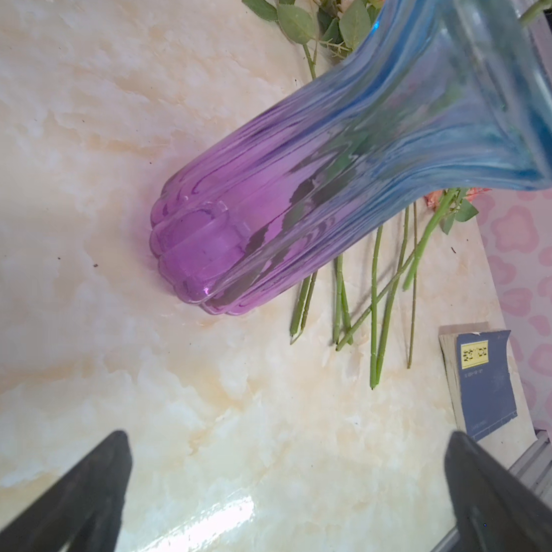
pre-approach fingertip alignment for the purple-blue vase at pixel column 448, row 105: right: 48 millimeters; up: 82 millimeters
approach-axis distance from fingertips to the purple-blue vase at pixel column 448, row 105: 41 millimeters
